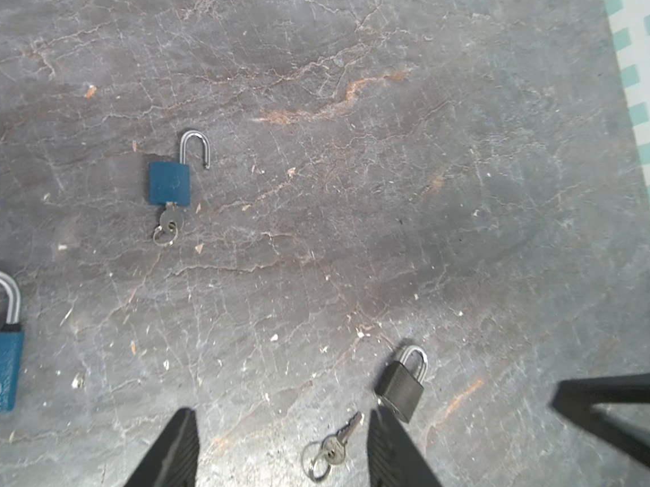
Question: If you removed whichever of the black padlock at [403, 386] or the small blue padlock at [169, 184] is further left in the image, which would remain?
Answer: the black padlock

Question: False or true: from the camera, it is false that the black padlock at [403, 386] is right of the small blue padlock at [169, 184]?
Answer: false

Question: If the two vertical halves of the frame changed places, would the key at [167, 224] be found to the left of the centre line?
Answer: no

